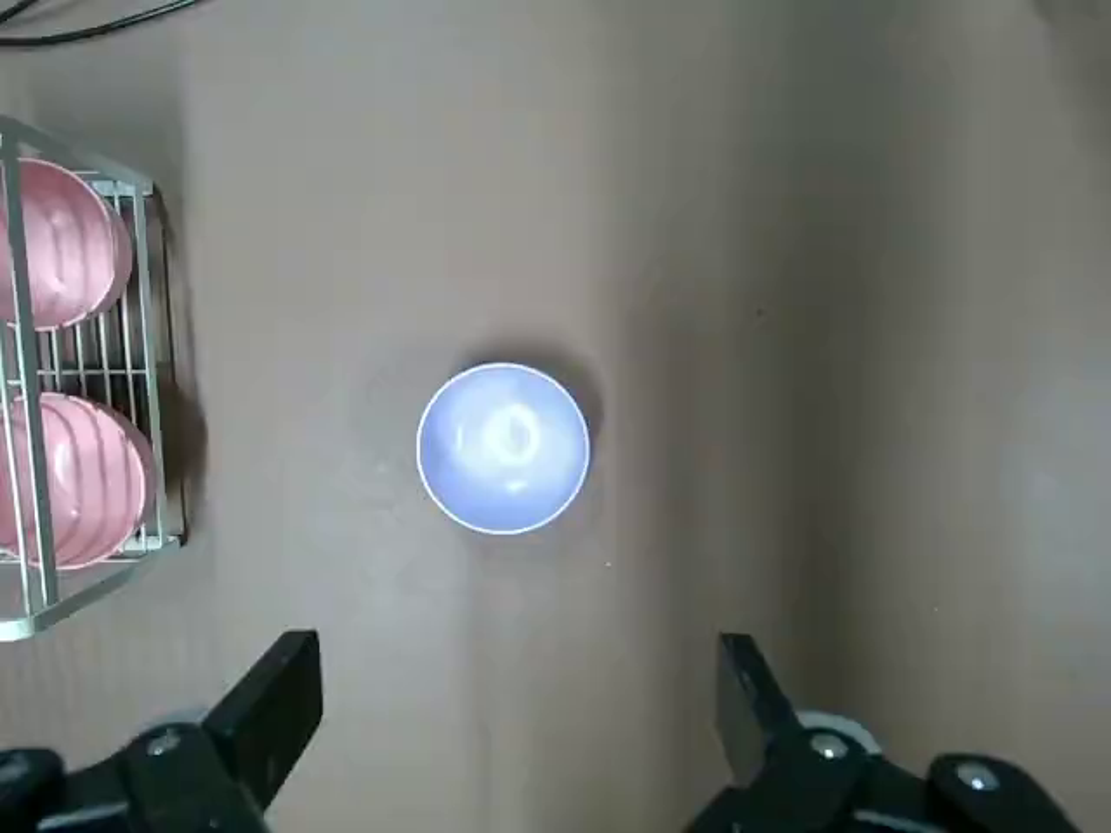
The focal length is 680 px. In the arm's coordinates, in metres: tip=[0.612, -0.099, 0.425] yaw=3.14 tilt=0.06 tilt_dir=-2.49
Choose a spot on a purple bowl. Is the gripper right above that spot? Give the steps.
Purple bowl: pixel (504, 445)
Spot straight below the gripper: (533, 442)
Offset right in the image ≈ -0.025 m
Offset up in the image ≈ -0.002 m
Image right, in the arm's axes = (cos(yaw), sin(yaw)) = (cos(3.14), sin(3.14)) = (-1.000, 0.002)
Image up, in the arm's axes = (-sin(yaw), cos(yaw)) = (-0.002, -1.000)
Move = offset right × image right + offset up × image up = -0.025 × (-1.000, 0.002) + (-0.002) × (-0.002, -1.000) = (0.025, 0.002) m
New position = tip + move = (0.612, -0.099) + (0.025, 0.002) = (0.637, -0.097) m
Distance to move = √(0.025² + 0.002²) = 0.025 m
Lined up (within 0.02 m)? 0.025 ≥ 0.02, so no
